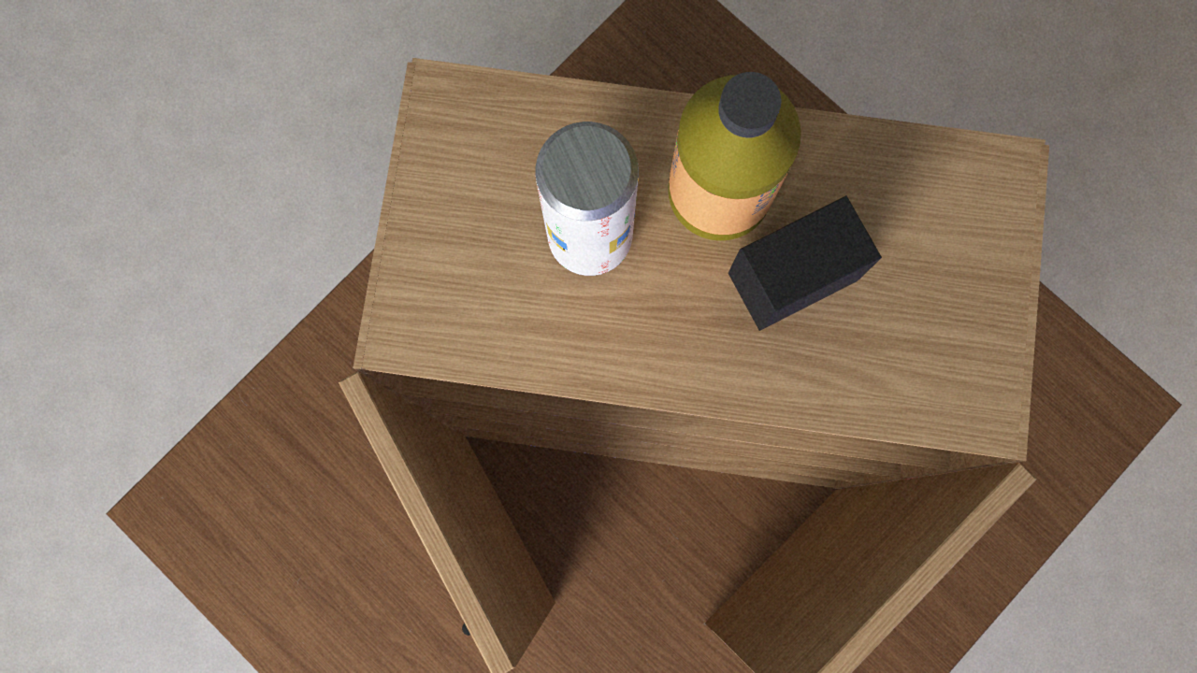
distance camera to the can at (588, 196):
557 mm
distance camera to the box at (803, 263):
623 mm
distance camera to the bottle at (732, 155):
572 mm
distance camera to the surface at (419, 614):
1182 mm
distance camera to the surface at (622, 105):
706 mm
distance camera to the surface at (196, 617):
2091 mm
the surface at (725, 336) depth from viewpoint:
681 mm
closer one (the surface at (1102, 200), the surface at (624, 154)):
the surface at (624, 154)
